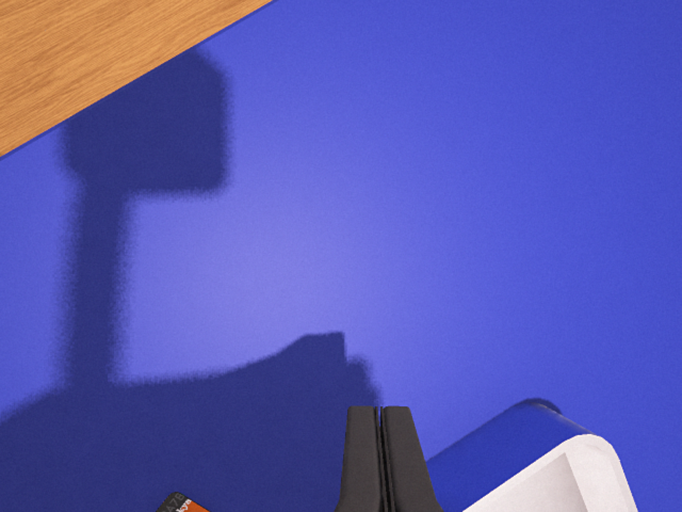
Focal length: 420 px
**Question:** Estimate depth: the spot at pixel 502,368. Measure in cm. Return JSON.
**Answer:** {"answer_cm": 20.6}

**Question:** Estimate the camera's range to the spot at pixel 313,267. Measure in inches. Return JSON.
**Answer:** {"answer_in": 7.0}

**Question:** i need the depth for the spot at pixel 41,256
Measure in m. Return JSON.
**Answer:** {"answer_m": 0.152}

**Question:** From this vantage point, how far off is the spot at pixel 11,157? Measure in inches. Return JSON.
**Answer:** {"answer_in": 5.8}

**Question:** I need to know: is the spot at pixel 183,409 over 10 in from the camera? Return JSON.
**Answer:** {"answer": false}

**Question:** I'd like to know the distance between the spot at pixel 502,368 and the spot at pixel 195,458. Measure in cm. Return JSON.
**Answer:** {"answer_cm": 14.6}

